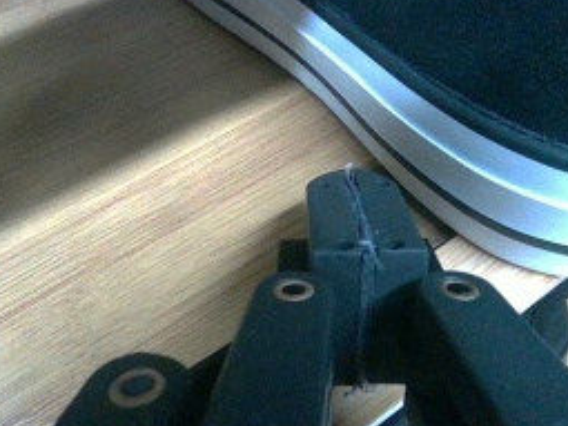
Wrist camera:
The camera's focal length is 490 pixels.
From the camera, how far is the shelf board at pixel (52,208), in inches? 5.0 inches
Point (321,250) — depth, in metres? 0.080 metres
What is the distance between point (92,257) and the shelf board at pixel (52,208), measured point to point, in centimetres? 2.0 centimetres
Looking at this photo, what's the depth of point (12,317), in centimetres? 11.2 centimetres
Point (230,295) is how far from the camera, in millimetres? 109 millimetres
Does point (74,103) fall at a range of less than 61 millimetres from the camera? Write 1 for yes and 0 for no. 0
